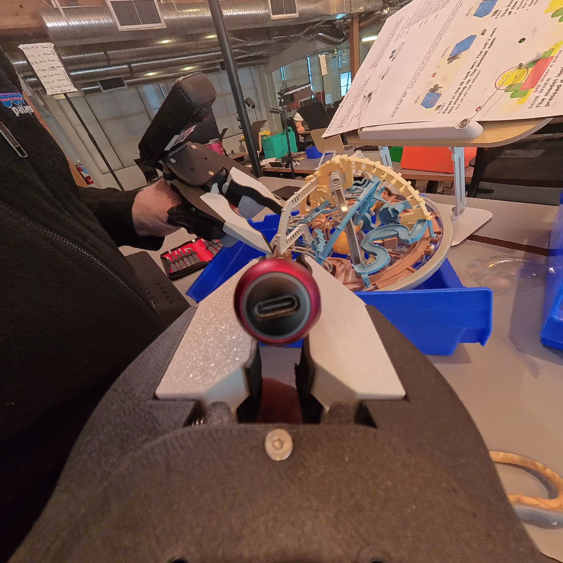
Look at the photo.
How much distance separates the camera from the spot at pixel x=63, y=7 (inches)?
About 121.4 inches
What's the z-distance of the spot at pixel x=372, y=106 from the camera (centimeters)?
About 44.8 centimeters
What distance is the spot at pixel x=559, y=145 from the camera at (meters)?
About 1.065 meters
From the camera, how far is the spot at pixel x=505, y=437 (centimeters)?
About 18.6 centimeters
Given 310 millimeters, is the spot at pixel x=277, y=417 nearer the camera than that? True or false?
True
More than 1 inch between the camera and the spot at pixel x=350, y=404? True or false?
True
